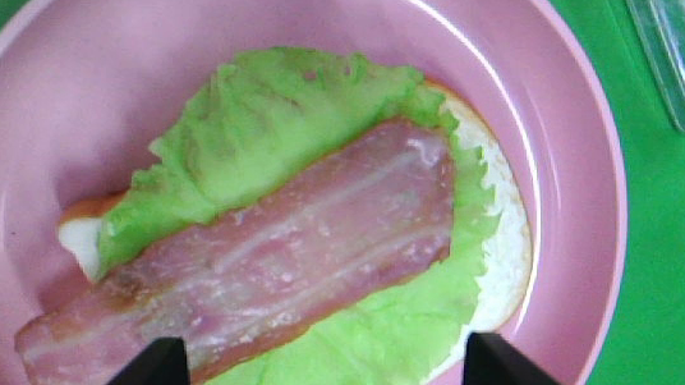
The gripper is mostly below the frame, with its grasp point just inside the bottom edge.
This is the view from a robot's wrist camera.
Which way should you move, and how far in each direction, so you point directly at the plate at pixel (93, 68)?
left 6.3 centimetres / up 4.7 centimetres

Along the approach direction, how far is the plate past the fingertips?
8.1 centimetres

